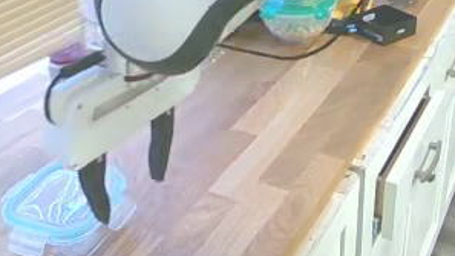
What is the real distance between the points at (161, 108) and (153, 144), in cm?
6.2
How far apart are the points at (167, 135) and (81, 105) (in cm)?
16.6
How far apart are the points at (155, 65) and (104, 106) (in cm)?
15.1
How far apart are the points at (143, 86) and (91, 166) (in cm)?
9.1
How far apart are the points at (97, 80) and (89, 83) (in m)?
0.008
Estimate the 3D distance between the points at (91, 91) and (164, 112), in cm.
13.7
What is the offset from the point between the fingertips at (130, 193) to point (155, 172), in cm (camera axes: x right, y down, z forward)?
2.3, -1.8, 2.7
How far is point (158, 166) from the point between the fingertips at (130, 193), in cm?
4.4
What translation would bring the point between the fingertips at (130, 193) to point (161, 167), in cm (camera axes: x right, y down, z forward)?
3.1, -2.5, 1.9
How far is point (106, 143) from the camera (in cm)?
57.2
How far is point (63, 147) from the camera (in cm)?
53.0
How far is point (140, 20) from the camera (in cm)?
40.9
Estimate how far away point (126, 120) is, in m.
0.589
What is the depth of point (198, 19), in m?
0.404
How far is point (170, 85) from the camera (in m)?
0.639
